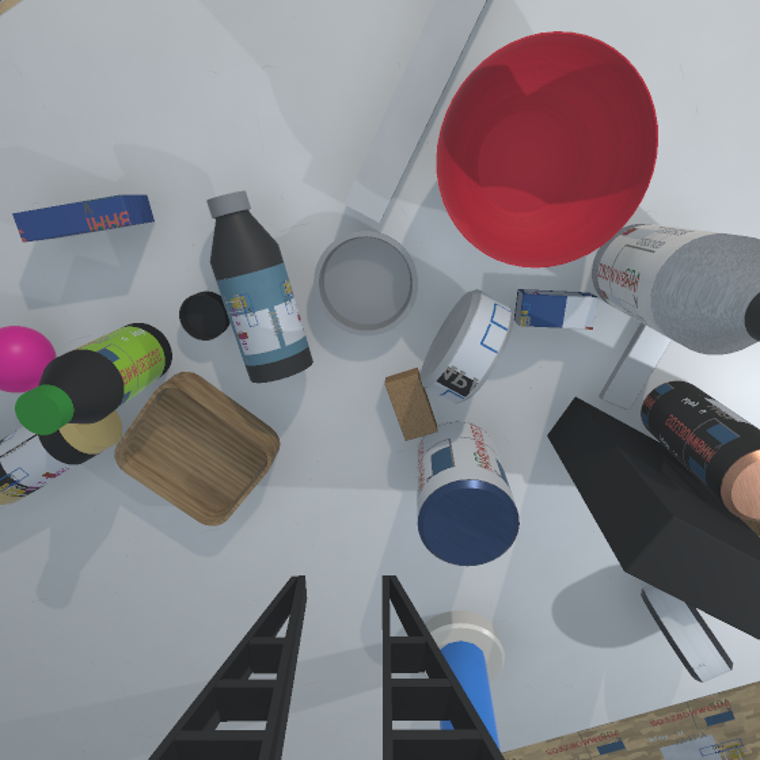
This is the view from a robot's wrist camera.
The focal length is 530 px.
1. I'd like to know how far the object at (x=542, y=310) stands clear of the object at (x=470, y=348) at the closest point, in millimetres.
13 mm
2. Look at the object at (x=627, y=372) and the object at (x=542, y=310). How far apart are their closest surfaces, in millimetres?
42 mm
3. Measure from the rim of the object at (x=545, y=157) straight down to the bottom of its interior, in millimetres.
63 mm
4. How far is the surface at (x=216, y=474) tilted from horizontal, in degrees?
0°
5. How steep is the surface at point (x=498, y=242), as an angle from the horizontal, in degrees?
61°
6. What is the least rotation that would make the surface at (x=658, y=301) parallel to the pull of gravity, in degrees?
1°
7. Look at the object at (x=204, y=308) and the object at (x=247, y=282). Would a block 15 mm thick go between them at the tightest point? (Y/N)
N
